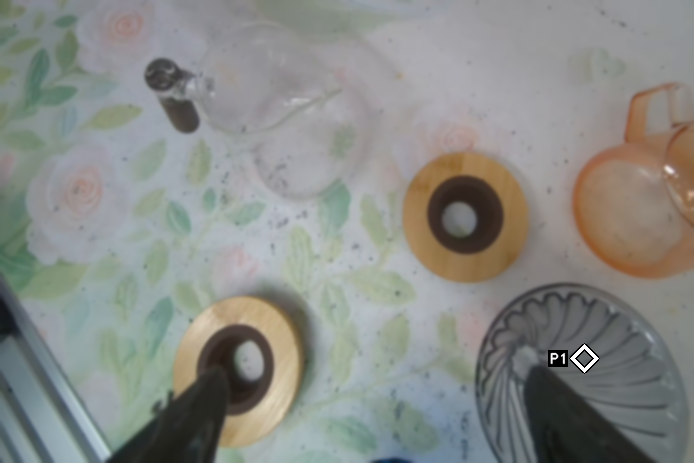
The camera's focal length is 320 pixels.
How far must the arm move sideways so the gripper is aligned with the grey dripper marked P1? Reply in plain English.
The lateral offset of the grey dripper marked P1 from the gripper fingertips is 138 millimetres right.
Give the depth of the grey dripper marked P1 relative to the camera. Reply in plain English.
The grey dripper marked P1 lies at roughly 207 millimetres from the camera.
